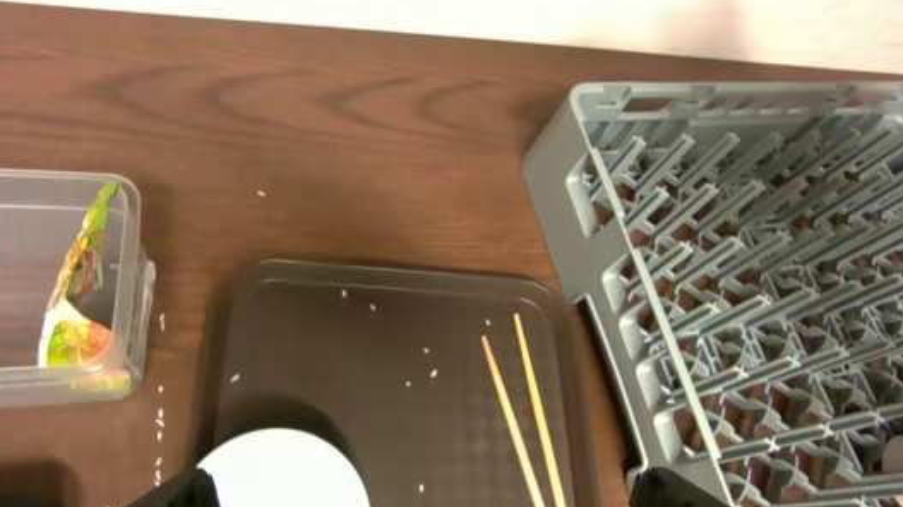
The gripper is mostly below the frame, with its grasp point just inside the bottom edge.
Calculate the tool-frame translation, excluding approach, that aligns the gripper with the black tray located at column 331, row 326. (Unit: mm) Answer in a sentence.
In the gripper's own frame, pointing the fingers straight at the black tray located at column 331, row 326 calls for a shift of 78mm left and 142mm down.
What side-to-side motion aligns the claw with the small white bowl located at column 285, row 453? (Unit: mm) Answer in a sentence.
The TCP must translate sideways to align with the small white bowl located at column 285, row 453, by 95mm left.
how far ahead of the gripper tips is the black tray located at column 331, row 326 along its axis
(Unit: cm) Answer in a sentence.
Along where the gripper points, the separation between its tips and the black tray located at column 331, row 326 is 31.9cm.
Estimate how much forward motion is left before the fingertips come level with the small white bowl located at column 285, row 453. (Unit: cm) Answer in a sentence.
Looking down the gripper's axis, the fingertips are behind the small white bowl located at column 285, row 453 by 21.4cm.
